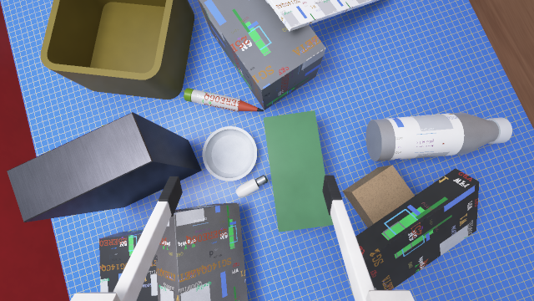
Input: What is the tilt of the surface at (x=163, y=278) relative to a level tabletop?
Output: 43°
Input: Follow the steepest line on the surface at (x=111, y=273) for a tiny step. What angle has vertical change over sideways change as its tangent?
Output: 0°
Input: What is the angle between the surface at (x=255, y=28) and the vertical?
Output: 90°
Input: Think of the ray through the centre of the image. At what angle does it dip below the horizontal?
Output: 82°
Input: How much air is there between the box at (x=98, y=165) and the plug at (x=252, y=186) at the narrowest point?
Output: 5 cm
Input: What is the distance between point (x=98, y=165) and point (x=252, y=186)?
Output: 17 cm
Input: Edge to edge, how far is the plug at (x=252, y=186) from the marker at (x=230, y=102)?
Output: 8 cm
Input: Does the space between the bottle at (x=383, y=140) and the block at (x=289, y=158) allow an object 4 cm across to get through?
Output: yes
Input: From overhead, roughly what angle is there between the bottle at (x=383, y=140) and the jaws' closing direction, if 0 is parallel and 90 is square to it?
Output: 4°
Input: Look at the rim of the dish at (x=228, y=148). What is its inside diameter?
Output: 6 cm
